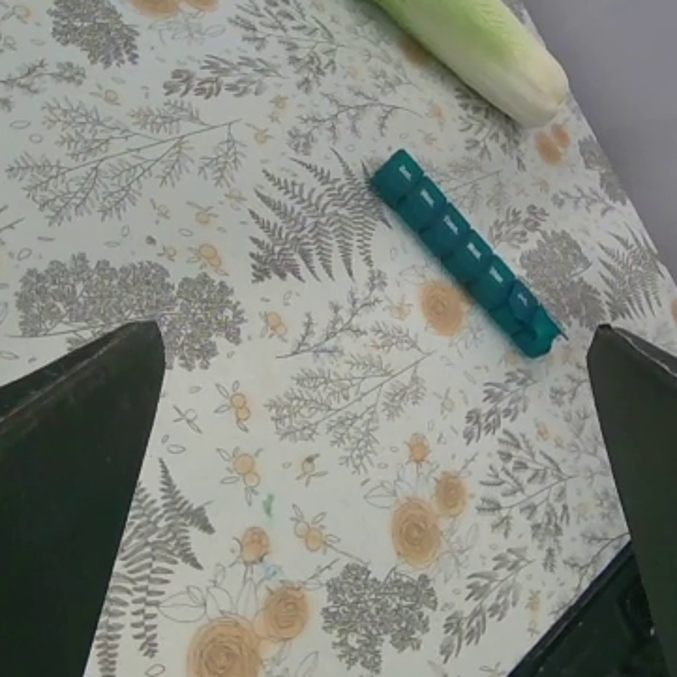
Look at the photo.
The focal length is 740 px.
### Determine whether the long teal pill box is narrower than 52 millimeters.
Yes.

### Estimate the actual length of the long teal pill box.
200 millimeters.

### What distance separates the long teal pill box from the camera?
572 millimeters.

